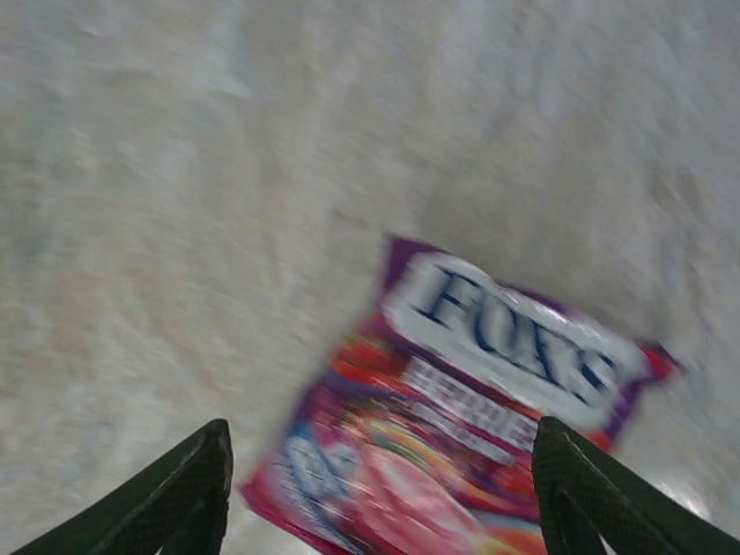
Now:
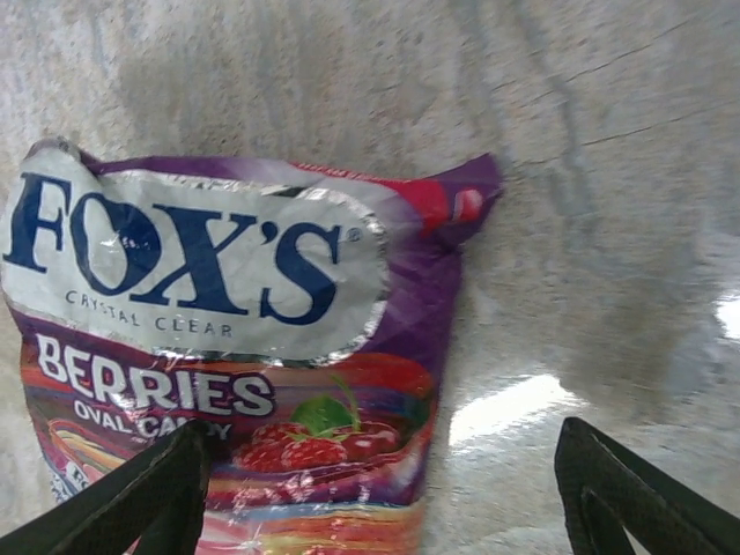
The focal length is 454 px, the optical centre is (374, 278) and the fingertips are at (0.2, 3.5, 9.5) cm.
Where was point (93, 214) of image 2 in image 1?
[502, 313]
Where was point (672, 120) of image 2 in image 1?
out of view
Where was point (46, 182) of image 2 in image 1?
[467, 282]
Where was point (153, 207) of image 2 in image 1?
[529, 319]
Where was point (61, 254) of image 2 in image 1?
[463, 323]
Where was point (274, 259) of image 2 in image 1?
[581, 366]
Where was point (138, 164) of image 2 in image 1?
[518, 291]
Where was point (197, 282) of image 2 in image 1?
[542, 365]
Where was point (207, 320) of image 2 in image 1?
[545, 387]
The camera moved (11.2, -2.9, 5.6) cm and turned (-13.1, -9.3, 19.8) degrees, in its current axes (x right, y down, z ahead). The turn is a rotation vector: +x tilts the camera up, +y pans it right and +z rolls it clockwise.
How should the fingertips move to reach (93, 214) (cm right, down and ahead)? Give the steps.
In image 1: (502, 313)
Lens distortion: small
Without the rotation = (502, 313) rotated by (13.1, 9.3, -19.8) degrees = (575, 146)
Shift in x = 575 - 93 = 482 px
Pixels from centre = 575 - 374 = 201 px
Depth = (focal length × move right - pixels from centre × move ahead) / shift = (454 × 11.2 - 201 × 5.6) / 482 = (5084.8 - 1125.6) / 482 = 3959.2 / 482 = 8.2 cm
Right of the camera = (x - centre x) × depth / focal length = (93 - 374) × 8.2 / 454 = -5.1 cm
Down from the camera = (y - centre y) × depth / focal length = (214 - 278) × 8.2 / 454 = -1.2 cm
From the fingertips = (right, down, depth) - fingertips = (-5.1, -1.2, 8.2) - (0.2, 3.5, 9.5) = (-5.3, -4.7, -1.3) cm
Is that point where the fingertips would close? no
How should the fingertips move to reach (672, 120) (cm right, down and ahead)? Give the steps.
In image 1: out of view, so can't triangulate
Estimated depth ≈ 8.7 cm
Right of the camera = (x - centre x) × depth / focal length = (672 - 374) × 8.7 / 454 = 5.7 cm
Down from the camera = (y - centre y) × depth / focal length = (120 - 278) × 8.7 / 454 = -3.0 cm
From the fingertips = (right, down, depth) - fingertips = (5.7, -3.0, 8.7) - (0.2, 3.5, 9.5) = (5.5, -6.5, -0.8) cm
Is that point where the fingertips would close? no
